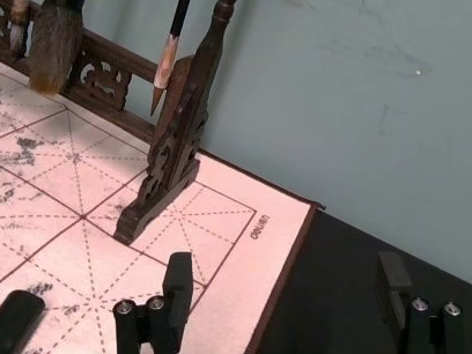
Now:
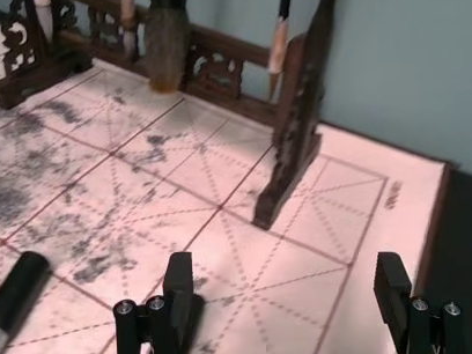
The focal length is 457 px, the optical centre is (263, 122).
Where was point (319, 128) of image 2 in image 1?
[198, 155]
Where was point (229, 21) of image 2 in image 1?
[128, 40]
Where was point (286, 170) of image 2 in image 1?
[156, 186]
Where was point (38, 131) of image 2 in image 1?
out of view
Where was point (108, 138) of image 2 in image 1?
out of view
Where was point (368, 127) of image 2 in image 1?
[247, 163]
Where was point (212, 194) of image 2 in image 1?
[76, 203]
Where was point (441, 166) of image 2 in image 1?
[308, 206]
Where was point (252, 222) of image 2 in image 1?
[113, 235]
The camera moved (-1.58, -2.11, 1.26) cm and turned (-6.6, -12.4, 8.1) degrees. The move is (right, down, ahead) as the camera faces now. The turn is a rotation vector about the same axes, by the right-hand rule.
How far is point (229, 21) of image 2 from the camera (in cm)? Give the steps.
Match in image 1: (128, 40)
Lens distortion: small
Without the rotation = (128, 40) rotated by (6.6, 12.4, -8.1) degrees = (215, 2)
Disparity in y = 2 - 21 = -19 px
Pixels from centre = 2 - 122 = -120 px
Depth = (focal length · move down - pixels from centre · move ahead) / disparity = (457 · (-2.11) - (-120) · 1.26) / (-19) = (-964.27 - (-151.2)) / (-19) = -813.07 / (-19) = 42.8 cm
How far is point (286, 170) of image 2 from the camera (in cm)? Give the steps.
Match in image 1: (156, 186)
Lens distortion: small
Without the rotation = (156, 186) rotated by (6.6, 12.4, -8.1) degrees = (263, 139)
Disparity in y = 139 - 170 = -31 px
Pixels from centre = 139 - 122 = 17 px
Depth = (focal length · move down - pixels from centre · move ahead) / disparity = (457 · (-2.11) - 17 · 1.26) / (-31) = (-964.27 - 21.42) / (-31) = -985.69 / (-31) = 31.8 cm
